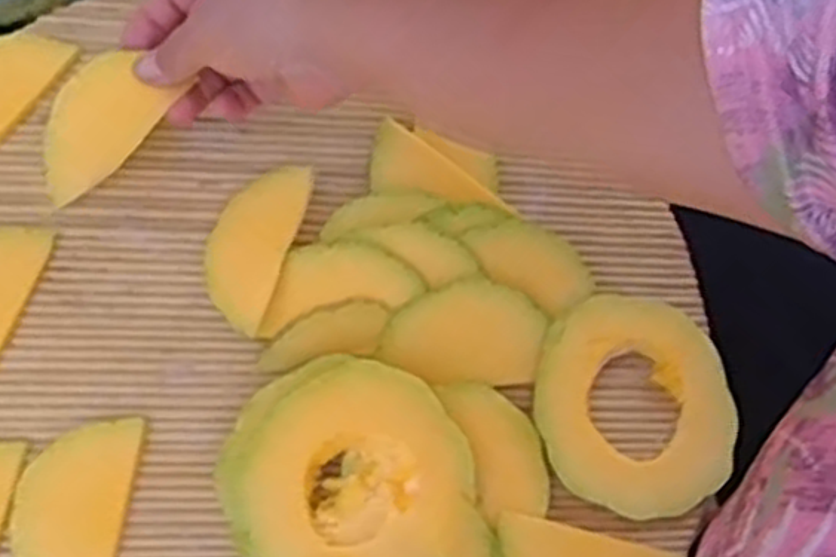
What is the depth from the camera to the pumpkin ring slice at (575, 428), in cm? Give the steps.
Edges: (634, 297), (634, 520)
True size across the line of sight: about 11.7 cm
Size in the image = 520 - 297 = 223 px
Focal length: about 990 px
Depth = focal length * true size / size in the image = 990 * 11.7 / 223 = 51.9 cm
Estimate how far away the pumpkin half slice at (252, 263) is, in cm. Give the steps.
Edges: (301, 167), (237, 331)
True size across the line of sight: about 8.8 cm
Size in the image = sqrt((301 - 237)^2 + (331 - 167)^2) = 176 px
Depth = focal length * true size / size in the image = 990 * 8.8 / 176 = 49.5 cm
